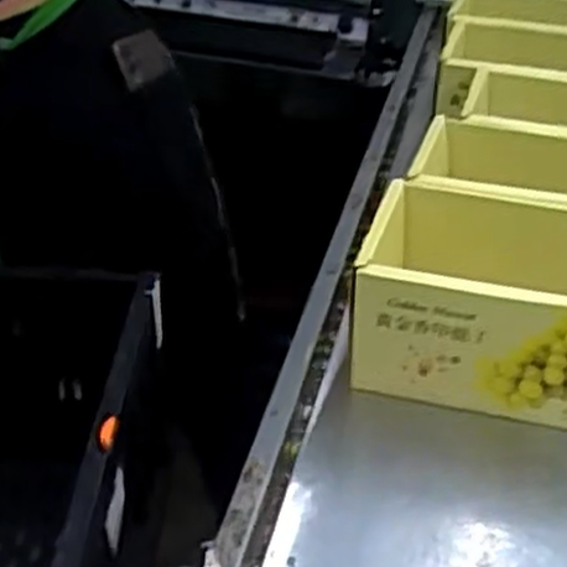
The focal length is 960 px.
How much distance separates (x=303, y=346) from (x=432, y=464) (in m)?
0.131

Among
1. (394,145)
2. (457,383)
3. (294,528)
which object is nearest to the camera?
(294,528)

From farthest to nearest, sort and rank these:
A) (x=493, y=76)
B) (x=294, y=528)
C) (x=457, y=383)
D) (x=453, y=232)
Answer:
(x=493, y=76)
(x=453, y=232)
(x=457, y=383)
(x=294, y=528)

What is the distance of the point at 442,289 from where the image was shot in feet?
2.147

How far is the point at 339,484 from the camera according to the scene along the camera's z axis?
648 mm

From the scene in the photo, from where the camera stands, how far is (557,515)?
61.8 cm

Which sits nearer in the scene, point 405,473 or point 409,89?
point 405,473

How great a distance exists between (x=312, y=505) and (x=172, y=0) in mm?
1358

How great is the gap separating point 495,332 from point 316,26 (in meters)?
1.060

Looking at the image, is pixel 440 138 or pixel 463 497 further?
pixel 440 138

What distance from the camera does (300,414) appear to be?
70.6 cm

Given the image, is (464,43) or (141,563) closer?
(141,563)

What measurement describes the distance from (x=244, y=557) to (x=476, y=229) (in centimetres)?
33.9

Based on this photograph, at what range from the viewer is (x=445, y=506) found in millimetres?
628

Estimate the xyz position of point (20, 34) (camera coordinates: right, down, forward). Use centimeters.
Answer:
(-25.7, -24.3, 97.1)

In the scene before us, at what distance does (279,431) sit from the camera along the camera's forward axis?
0.665 m

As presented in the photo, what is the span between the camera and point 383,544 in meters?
0.599

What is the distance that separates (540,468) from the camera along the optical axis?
25.99 inches

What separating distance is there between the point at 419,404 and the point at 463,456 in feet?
0.192

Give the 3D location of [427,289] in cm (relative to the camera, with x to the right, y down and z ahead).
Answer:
(9.9, 0.4, 65.8)

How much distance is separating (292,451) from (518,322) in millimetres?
181

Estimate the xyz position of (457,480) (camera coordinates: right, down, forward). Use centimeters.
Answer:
(12.0, 13.6, 65.1)

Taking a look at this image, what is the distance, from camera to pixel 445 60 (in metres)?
0.975
